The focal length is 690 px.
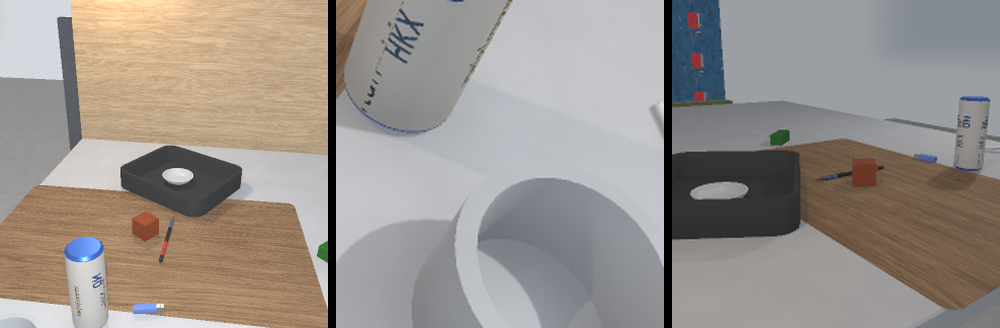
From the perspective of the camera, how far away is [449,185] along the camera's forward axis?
0.30m

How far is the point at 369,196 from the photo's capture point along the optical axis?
282 millimetres

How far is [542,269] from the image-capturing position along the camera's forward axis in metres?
0.30

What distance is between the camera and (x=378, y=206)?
11.07 inches

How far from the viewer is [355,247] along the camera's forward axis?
266 millimetres

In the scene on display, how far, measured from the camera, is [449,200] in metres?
0.30

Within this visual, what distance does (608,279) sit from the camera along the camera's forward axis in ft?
0.94
